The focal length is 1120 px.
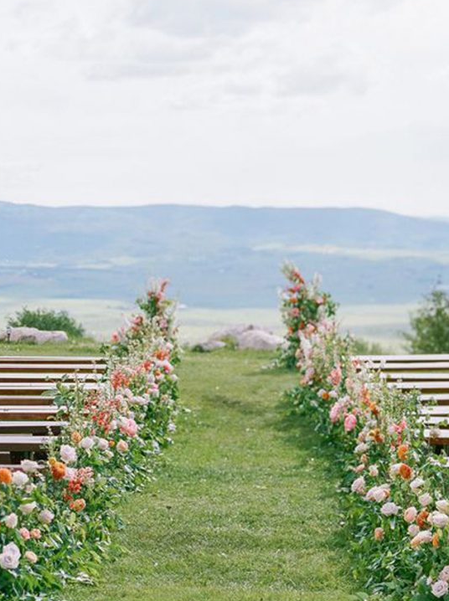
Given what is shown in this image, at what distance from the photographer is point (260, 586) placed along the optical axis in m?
6.04

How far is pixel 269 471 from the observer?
898 centimetres

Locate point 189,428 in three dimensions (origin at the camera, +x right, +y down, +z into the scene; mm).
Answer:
(-341, 1263, 10967)

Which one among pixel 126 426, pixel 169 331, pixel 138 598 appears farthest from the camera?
pixel 169 331

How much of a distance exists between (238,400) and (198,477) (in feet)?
12.7

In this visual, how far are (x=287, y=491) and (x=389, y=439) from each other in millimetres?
1201

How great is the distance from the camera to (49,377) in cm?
995

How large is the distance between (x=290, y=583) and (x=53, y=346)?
10.9 meters

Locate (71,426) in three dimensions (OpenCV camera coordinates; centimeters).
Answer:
(-98, 81, 720)

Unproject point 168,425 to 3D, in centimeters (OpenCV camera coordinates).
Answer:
(-52, 117, 1040)

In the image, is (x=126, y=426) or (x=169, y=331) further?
(x=169, y=331)

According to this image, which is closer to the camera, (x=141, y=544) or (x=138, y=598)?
(x=138, y=598)

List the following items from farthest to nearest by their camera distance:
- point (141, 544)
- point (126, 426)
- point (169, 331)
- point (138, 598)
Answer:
1. point (169, 331)
2. point (126, 426)
3. point (141, 544)
4. point (138, 598)

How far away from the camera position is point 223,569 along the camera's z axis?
6.35 meters

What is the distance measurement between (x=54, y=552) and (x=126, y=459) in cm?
261

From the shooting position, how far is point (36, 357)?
12.1m

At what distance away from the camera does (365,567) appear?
620 centimetres

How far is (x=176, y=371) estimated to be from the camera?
14.6 m

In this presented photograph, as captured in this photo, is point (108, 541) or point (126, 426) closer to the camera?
point (108, 541)

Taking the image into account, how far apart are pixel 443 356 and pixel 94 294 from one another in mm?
56170

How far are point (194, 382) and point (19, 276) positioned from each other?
1404 inches

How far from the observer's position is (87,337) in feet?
59.9

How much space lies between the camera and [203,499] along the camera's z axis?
8.01 m
